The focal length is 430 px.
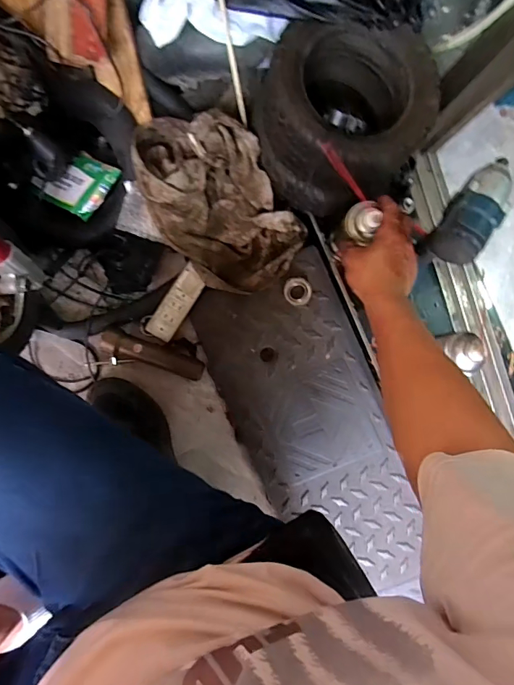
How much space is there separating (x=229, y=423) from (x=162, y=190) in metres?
0.412

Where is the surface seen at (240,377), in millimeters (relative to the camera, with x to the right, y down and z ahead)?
(-30, 64, 780)

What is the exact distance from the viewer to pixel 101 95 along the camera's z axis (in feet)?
2.406

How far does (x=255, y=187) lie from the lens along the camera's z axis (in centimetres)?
71.5

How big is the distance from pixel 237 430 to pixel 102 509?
43.1cm

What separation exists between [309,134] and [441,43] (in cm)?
25.5

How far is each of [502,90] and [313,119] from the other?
28.8 centimetres

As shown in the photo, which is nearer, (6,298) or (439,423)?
(439,423)

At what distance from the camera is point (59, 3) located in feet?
1.905

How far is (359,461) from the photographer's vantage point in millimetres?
760

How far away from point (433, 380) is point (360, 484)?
16.39 inches

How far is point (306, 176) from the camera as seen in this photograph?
25.84 inches

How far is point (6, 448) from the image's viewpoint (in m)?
0.327

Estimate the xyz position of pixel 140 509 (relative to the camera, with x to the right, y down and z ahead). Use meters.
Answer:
(-0.101, 0.145, 0.374)

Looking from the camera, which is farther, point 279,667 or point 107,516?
point 107,516

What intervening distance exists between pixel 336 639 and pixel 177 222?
0.600 meters

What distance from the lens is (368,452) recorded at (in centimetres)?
75.6

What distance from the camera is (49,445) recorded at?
345 millimetres

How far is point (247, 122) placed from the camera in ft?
2.310

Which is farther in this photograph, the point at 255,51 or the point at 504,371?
the point at 504,371

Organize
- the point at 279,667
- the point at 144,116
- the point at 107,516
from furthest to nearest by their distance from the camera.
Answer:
the point at 144,116
the point at 107,516
the point at 279,667

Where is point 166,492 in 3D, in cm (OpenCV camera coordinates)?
(-8.1, 13.4, 38.6)

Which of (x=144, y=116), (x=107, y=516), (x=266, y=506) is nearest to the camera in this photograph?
(x=107, y=516)
